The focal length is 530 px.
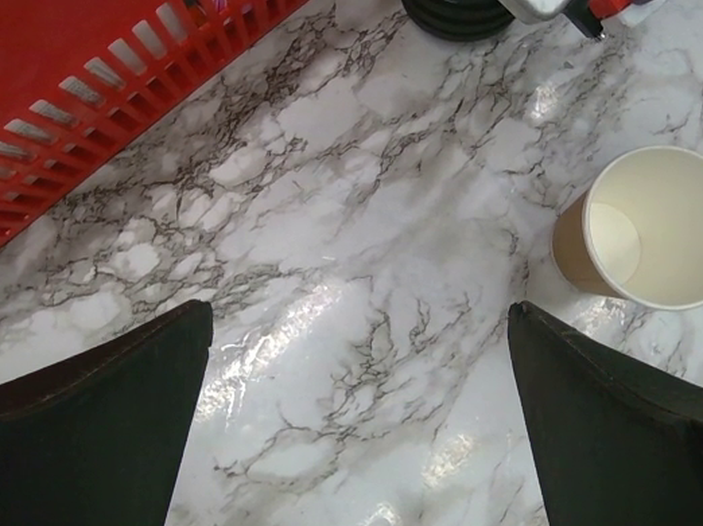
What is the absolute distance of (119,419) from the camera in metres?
0.10

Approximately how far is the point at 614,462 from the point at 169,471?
9.5 centimetres

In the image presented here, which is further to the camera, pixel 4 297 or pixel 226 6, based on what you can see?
pixel 4 297

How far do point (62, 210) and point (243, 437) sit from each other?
0.20 metres

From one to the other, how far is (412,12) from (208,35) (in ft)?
0.46

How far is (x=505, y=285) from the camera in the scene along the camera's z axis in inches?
13.91

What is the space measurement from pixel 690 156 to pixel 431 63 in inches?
7.17

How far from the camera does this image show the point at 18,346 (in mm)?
359

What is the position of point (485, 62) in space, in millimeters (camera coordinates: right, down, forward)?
(96, -144, 369)

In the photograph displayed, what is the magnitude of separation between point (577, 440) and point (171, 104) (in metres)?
0.34

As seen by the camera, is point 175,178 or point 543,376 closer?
point 543,376

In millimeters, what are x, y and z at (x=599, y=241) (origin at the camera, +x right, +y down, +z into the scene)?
(171, -15, 352)

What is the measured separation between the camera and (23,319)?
361mm

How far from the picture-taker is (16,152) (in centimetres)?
28.8

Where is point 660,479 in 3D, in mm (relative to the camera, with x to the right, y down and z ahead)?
(41, 29, 68)

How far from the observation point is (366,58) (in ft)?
1.22

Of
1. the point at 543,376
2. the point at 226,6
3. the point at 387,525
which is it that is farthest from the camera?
the point at 387,525

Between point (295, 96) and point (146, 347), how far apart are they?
292 millimetres

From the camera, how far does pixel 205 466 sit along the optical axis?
0.35 metres

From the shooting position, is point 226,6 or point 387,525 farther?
point 387,525

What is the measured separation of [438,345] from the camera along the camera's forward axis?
351 mm

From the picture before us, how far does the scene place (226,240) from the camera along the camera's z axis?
0.36 metres

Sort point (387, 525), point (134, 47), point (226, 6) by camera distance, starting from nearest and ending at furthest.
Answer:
point (134, 47) → point (226, 6) → point (387, 525)
